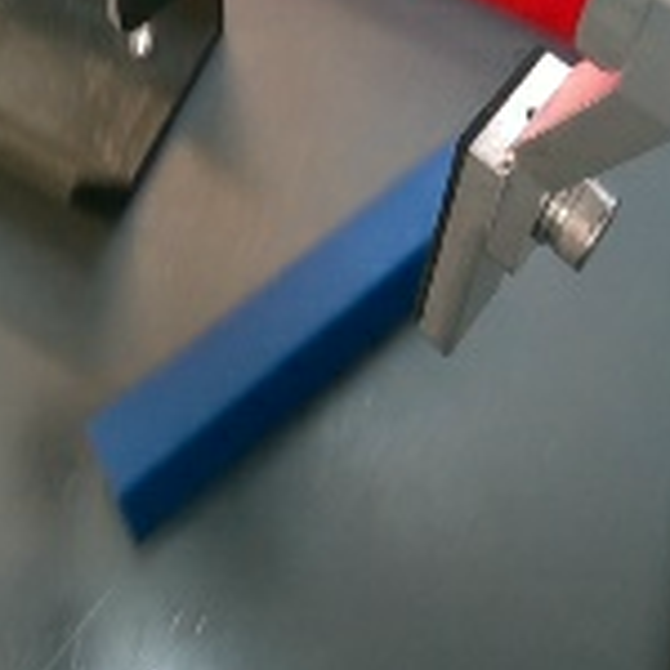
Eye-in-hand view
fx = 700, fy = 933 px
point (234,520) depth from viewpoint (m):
0.22
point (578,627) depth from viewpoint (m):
0.22
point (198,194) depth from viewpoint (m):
0.26
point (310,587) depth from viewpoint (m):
0.21
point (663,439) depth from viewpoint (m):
0.24
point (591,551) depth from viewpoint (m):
0.23
